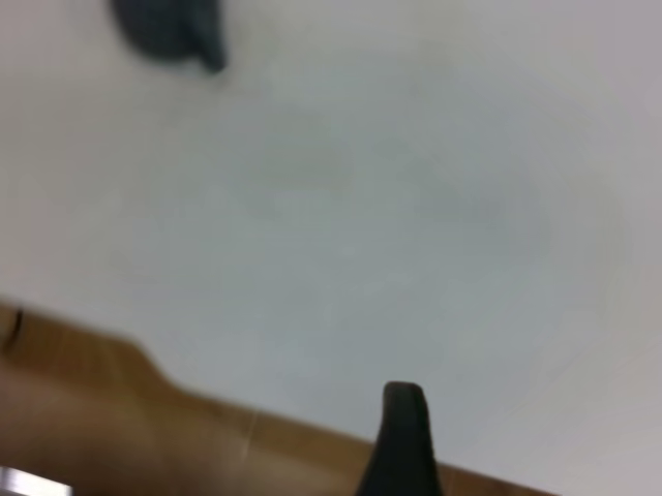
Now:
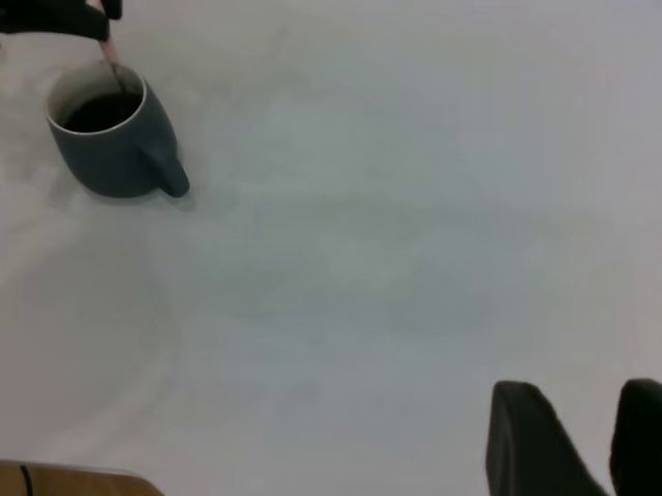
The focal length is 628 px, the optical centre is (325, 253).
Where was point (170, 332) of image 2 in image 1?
[187, 207]
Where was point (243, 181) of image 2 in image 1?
[280, 66]
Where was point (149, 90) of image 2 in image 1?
out of view
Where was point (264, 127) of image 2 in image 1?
[311, 11]
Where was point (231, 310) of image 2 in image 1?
[248, 198]
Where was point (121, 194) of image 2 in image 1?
[156, 58]
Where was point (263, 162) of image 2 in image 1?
[303, 50]
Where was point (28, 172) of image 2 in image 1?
[66, 14]
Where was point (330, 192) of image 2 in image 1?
[365, 95]
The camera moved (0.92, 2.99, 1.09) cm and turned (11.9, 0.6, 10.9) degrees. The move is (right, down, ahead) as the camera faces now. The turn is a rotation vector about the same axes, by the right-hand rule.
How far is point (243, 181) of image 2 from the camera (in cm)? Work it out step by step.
In image 1: (280, 66)
Lens distortion: small
Corrected for the turn = (280, 66) rotated by (-11.9, -0.6, -10.9) degrees = (254, 213)
Shift in y = 213 - 181 = 32 px
Pixels from centre = 213 - 253 = -40 px
Depth = (focal length * move down - pixels from centre * move ahead) / shift = (628 * 2.99 - (-40) * 1.09) / 32 = (1877.72 - (-43.6)) / 32 = 1921.32 / 32 = 60.0 cm
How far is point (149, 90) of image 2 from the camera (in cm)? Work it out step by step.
In image 1: out of view, so can't triangulate
Estimated depth ≈ 53.6 cm
